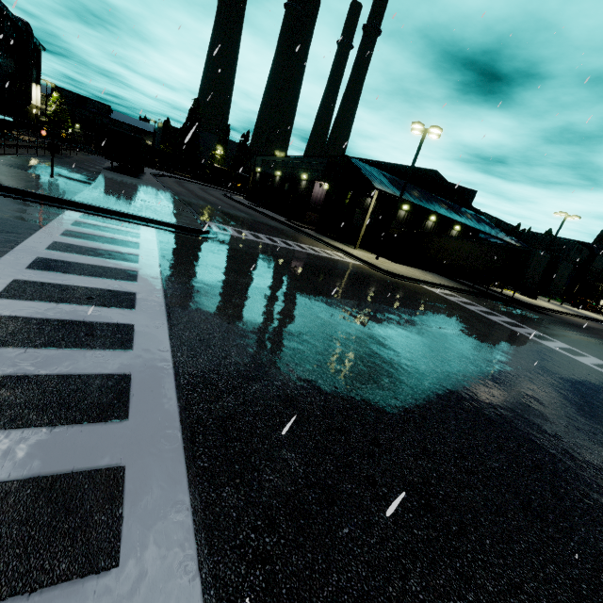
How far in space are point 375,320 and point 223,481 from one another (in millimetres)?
7251

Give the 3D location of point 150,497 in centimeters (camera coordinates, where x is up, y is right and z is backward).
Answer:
(-166, -129, -257)

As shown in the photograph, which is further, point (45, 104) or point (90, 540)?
point (45, 104)

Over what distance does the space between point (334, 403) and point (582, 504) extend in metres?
3.62

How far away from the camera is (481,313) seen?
55.3ft

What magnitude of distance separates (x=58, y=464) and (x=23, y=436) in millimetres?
480

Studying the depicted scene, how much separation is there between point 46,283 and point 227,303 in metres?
3.32

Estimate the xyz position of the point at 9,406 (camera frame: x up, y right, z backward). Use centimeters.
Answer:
(-103, -287, -296)

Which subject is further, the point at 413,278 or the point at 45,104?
the point at 45,104

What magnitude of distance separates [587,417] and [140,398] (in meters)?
9.51

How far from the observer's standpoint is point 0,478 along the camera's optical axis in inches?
93.1

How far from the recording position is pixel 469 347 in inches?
384

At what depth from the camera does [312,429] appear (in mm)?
3949

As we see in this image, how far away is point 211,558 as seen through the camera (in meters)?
2.29

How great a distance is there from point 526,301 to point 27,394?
36.4m

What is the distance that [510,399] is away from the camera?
6.81m

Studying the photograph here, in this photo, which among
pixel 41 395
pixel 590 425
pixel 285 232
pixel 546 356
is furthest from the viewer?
pixel 285 232

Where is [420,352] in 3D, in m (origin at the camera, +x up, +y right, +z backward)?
(-1.34, 3.12, -7.89)

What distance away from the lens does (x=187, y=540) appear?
7.71 ft

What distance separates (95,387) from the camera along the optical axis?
11.5ft

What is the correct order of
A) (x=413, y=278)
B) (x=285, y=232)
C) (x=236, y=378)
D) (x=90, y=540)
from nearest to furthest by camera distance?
(x=90, y=540)
(x=236, y=378)
(x=413, y=278)
(x=285, y=232)

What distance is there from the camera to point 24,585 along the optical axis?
73.4 inches

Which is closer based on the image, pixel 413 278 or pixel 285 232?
pixel 413 278
